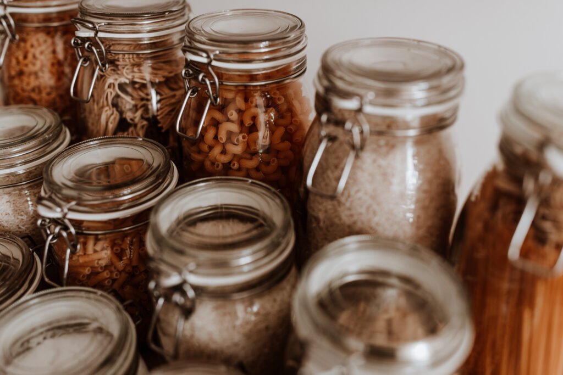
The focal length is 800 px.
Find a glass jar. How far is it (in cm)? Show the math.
Pixel: (382, 144)
Endpoints: (367, 234), (401, 40)
Apparent size = √((401 - 367)² + (234 - 40)²) = 197 px
True size ≈ 13.6 cm
Depth = focal length · true size / apparent size = 800 · 13.6 / 197 = 55.2 cm
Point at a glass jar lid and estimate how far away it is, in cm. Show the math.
Pixel: (391, 76)
Endpoints: (318, 73), (463, 78)
Apparent size = √((463 - 318)² + (78 - 73)²) = 145 px
True size ≈ 9.7 cm
Depth = focal length · true size / apparent size = 800 · 9.7 / 145 = 53.5 cm
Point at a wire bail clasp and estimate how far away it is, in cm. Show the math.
Pixel: (354, 152)
Endpoints: (317, 194), (362, 100)
Apparent size = √((362 - 317)² + (194 - 100)²) = 104 px
True size ≈ 7.0 cm
Depth = focal length · true size / apparent size = 800 · 7.0 / 104 = 53.8 cm
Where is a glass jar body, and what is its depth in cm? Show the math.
Pixel: (380, 188)
Endpoints: (300, 196), (456, 182)
Apparent size = √((456 - 300)² + (196 - 182)²) = 157 px
True size ≈ 11.0 cm
Depth = focal length · true size / apparent size = 800 · 11.0 / 157 = 56.1 cm
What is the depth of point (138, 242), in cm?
61.4
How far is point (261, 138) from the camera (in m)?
0.617
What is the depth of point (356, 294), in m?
0.496
